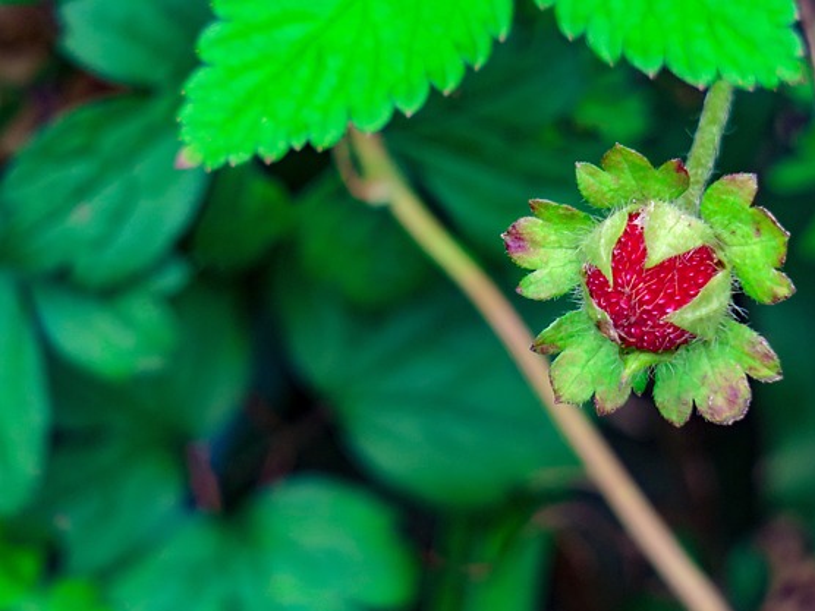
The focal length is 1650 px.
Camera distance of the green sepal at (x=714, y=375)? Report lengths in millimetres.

Its depth is about 124mm.

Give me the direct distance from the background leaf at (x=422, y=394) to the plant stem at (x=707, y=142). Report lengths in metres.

Straight line: 0.074m.

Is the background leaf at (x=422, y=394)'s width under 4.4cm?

Yes

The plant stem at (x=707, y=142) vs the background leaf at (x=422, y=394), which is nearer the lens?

the plant stem

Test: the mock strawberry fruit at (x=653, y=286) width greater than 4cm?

No

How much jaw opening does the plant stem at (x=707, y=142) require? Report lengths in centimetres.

Just about 0.2cm.

